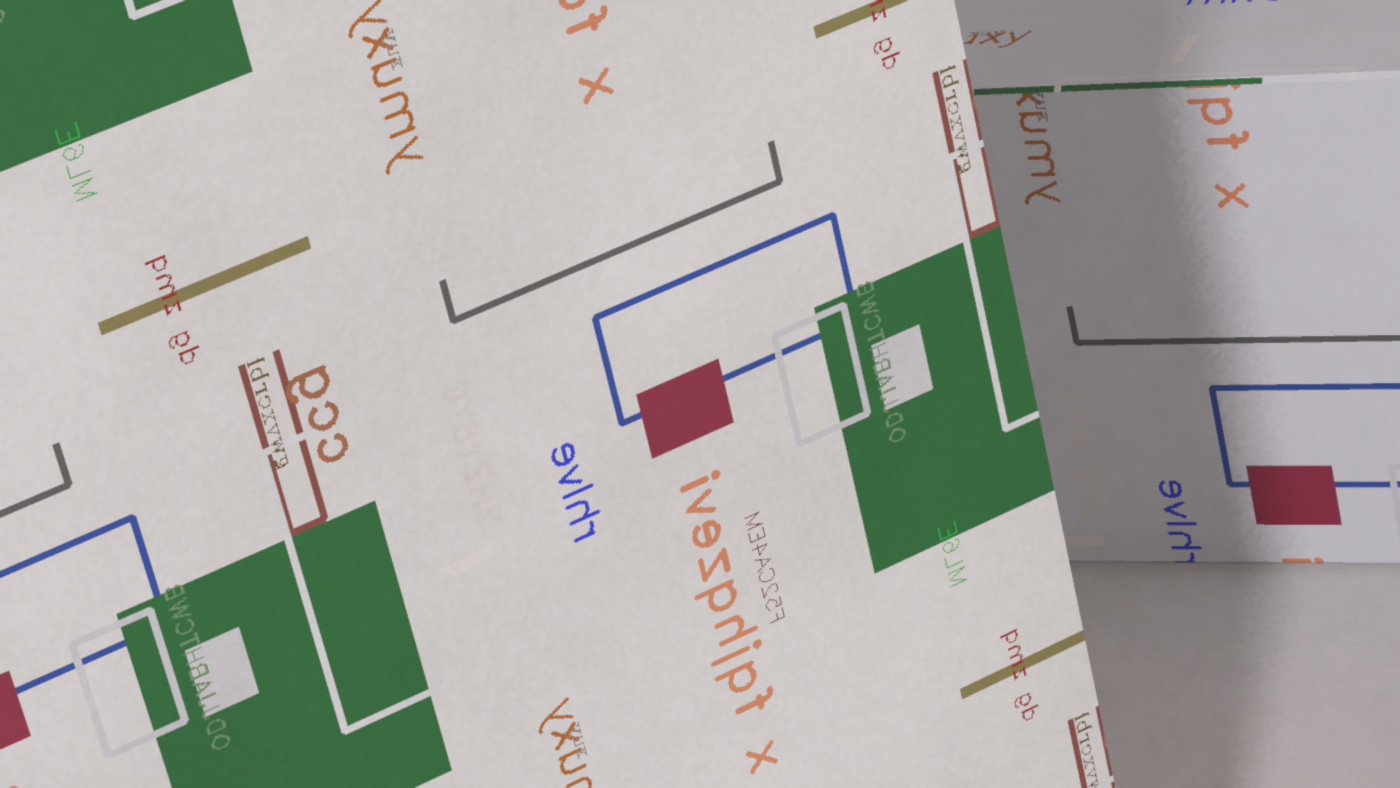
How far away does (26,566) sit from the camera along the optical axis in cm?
41.3

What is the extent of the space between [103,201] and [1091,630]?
0.251 meters

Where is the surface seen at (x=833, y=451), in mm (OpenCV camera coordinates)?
(14, 6, 452)

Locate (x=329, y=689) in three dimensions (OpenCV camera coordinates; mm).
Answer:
(-36, 29, 433)

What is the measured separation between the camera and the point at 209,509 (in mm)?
420

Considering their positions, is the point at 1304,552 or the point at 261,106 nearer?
the point at 261,106

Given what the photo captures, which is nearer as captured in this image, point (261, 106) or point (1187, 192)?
point (261, 106)

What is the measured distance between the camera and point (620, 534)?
443 millimetres

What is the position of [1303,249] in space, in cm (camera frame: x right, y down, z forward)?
(8.2, -2.0, 60.1)

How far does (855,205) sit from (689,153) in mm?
21

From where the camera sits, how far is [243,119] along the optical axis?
1.342 feet

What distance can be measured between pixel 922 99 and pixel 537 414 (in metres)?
0.051

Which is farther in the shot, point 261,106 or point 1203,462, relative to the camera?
point 1203,462

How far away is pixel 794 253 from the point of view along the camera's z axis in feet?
1.451

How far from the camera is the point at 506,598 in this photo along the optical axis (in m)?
0.439

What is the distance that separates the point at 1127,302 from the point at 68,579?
235 millimetres

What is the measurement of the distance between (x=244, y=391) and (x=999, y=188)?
0.215m

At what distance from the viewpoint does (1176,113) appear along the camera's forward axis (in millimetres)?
598

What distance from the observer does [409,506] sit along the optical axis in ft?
1.413

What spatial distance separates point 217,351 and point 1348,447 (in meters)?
0.241

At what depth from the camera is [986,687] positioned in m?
0.471
